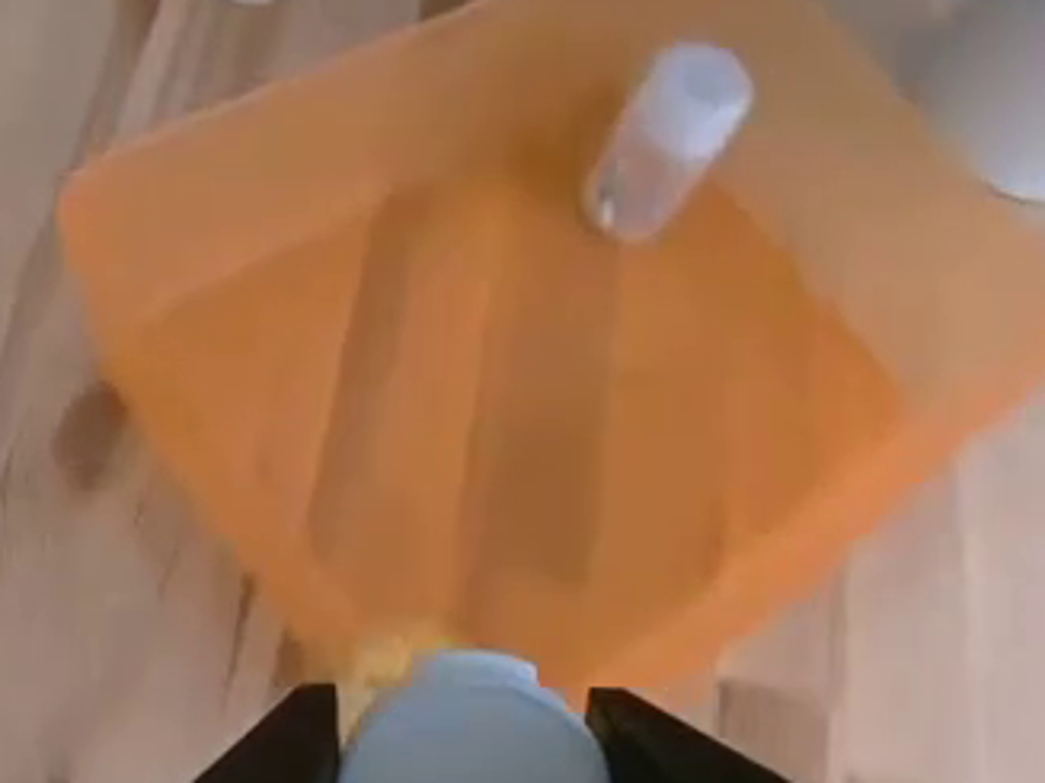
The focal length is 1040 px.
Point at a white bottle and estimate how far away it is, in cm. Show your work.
Location: (691, 100)
Edges: (623, 115), (708, 167)
Size in pixels = sqrt((708 - 623)^2 + (167 - 115)^2) = 100 px
Actual size ≈ 3.1 cm
Depth = focal length * actual size / size in pixels = 1040 * 3.1 / 100 = 32.2 cm
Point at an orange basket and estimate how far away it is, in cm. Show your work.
Location: (535, 439)
Edges: (378, 42), (787, 598)
Size in pixels = sqrt((787 - 378)^2 + (598 - 42)^2) = 690 px
Actual size ≈ 19.1 cm
Depth = focal length * actual size / size in pixels = 1040 * 19.1 / 690 = 28.8 cm
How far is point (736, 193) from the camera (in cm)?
37.3
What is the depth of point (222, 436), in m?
0.300
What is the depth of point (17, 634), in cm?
25.5
